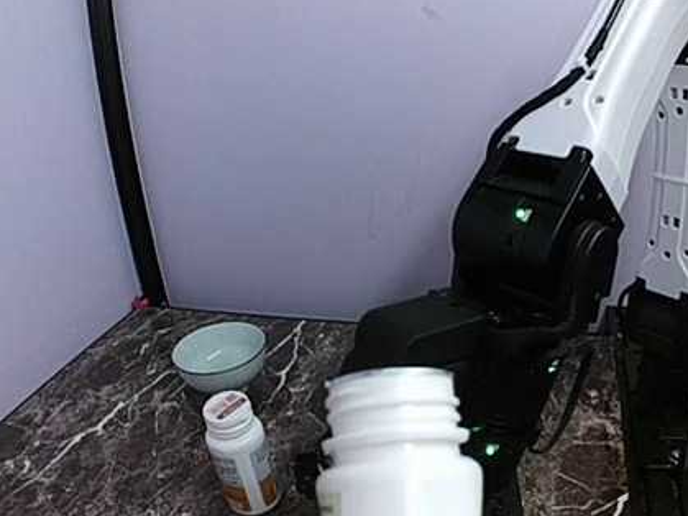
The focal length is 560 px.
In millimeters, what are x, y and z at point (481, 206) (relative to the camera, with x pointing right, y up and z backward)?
(72, 27, -288)

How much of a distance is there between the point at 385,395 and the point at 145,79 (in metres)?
0.852

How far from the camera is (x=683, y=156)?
0.378m

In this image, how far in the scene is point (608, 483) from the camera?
426mm

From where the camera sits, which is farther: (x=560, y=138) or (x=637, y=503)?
(x=637, y=503)

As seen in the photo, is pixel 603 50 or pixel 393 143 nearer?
pixel 603 50

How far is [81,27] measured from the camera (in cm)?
76.1

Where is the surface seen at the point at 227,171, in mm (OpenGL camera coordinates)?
(-176, 129, -829)

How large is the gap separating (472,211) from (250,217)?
594 mm

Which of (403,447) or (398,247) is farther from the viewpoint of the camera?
(398,247)

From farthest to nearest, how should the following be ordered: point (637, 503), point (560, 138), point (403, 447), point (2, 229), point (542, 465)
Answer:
point (2, 229) > point (542, 465) > point (637, 503) > point (560, 138) > point (403, 447)

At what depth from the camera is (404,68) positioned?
0.678 metres

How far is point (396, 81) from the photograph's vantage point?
68.8 centimetres

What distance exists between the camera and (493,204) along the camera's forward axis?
11.15 inches

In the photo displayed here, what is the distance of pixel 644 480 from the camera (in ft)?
1.368

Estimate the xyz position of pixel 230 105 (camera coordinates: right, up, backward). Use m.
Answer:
(-0.166, 0.218, -0.785)

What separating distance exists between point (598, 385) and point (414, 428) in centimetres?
55.0

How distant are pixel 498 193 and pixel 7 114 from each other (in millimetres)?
665

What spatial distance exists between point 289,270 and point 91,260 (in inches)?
12.40

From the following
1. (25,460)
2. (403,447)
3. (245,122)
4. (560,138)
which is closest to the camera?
(403,447)

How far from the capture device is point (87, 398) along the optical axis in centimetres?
64.7

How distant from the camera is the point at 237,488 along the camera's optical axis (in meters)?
0.442

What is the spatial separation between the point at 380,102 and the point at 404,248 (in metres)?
0.204
